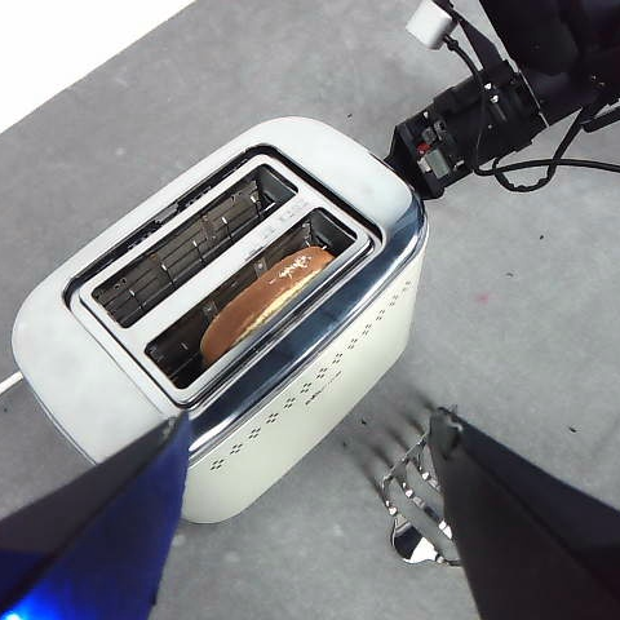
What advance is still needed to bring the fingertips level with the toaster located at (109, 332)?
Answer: 20 centimetres along the approach axis.
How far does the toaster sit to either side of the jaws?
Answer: About 12 centimetres to the left, I think.
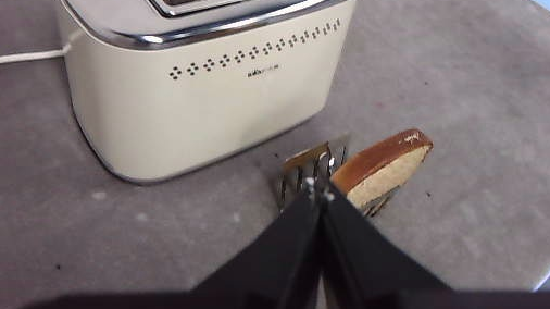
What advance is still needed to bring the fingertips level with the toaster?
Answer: 24 centimetres along the approach axis.
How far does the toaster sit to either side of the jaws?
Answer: About 8 centimetres to the left, I think.
